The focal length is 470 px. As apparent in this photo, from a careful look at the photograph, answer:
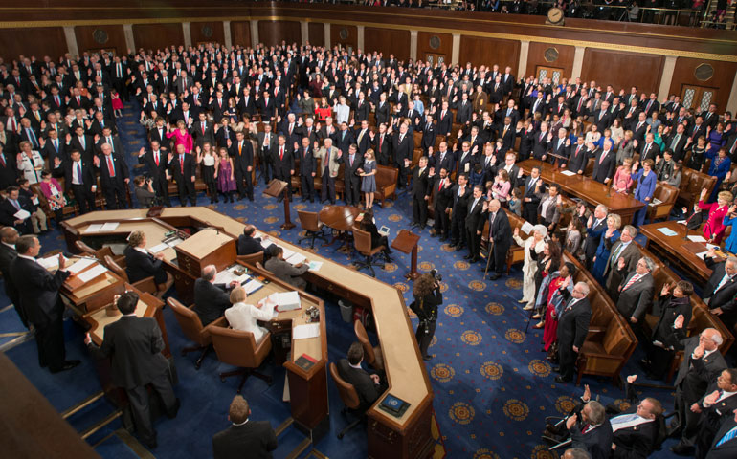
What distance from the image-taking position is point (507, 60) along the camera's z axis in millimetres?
20625

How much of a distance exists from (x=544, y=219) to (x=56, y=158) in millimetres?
10480

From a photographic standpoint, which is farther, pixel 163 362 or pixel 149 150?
pixel 149 150

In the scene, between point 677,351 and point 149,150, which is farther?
point 149,150

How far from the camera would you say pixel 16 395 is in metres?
0.79

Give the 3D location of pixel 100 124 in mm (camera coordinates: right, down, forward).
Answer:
(-6800, -2664, 12070)

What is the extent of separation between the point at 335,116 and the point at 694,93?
1241 centimetres

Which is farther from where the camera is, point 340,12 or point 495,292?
point 340,12

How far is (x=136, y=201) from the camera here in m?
12.1

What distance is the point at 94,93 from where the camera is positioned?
14.8 m

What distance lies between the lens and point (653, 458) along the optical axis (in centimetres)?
542

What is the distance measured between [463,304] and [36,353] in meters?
6.51

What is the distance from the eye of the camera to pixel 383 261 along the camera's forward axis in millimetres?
9359

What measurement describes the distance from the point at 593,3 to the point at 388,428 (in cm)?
1936

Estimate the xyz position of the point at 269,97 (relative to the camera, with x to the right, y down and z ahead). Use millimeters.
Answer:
(-3354, -4489, 16078)

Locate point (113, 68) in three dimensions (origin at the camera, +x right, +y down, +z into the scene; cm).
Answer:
(-914, -578, 1702)

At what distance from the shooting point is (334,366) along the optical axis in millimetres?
5246

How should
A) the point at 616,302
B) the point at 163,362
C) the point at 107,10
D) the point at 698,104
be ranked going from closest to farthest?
the point at 163,362 → the point at 616,302 → the point at 698,104 → the point at 107,10

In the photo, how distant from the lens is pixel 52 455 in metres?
0.67

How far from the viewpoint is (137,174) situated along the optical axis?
1324cm

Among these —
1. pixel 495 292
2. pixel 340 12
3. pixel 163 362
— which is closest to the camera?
pixel 163 362

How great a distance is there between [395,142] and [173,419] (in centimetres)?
871

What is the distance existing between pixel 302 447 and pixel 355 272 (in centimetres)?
270
